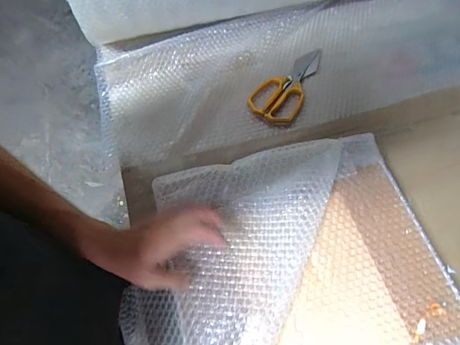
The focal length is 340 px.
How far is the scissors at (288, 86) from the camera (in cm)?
68.6
